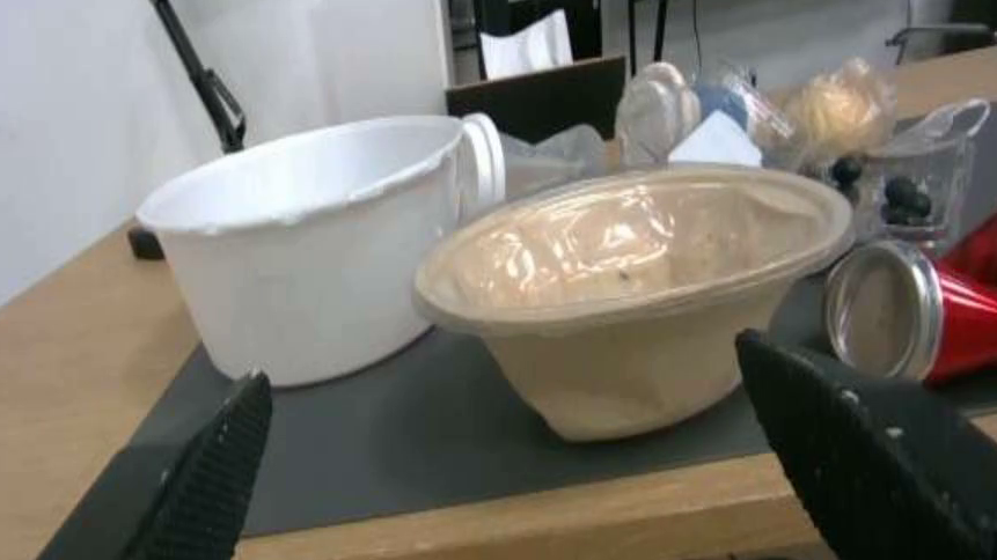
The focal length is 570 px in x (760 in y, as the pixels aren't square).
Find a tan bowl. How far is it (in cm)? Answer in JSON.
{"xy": [547, 287], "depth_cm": 30.7}
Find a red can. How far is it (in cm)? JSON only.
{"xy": [906, 316], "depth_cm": 23.6}
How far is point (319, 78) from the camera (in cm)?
78.0
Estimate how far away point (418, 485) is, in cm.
26.3
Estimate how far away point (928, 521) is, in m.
0.071
